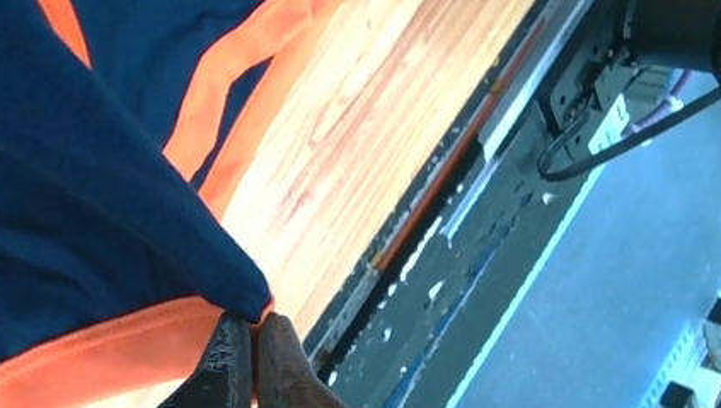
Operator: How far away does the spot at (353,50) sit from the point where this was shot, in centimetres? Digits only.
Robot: 33.7
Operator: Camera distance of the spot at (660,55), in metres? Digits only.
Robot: 0.482
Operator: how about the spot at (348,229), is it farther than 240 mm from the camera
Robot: Yes.
